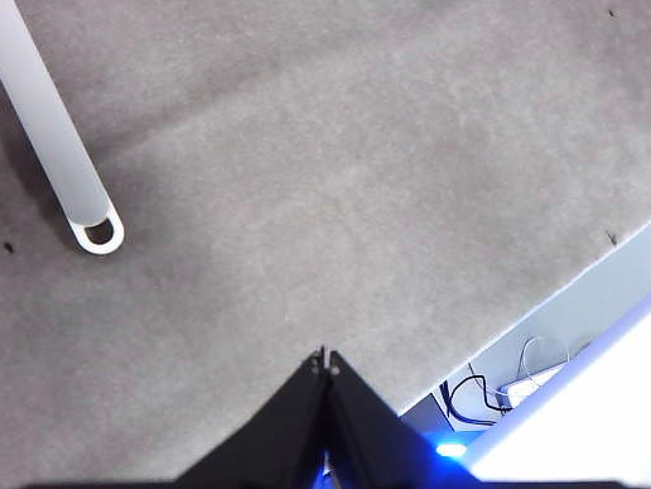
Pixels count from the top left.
the surface at (x=420, y=87) or the surface at (x=44, y=51) farther away: The surface at (x=420, y=87).
the surface at (x=434, y=6) range from camera: 342 mm.
est. distance the surface at (x=641, y=466) to the surface at (x=601, y=120): 207 mm.
distance from camera to the surface at (x=139, y=391): 240 mm.
range the surface at (x=434, y=6) to the surface at (x=44, y=51): 214 mm.
the surface at (x=117, y=355) depth estimate: 240 mm.
the surface at (x=641, y=466) range from camera: 310 mm.
the surface at (x=601, y=120) camera depth: 366 mm.
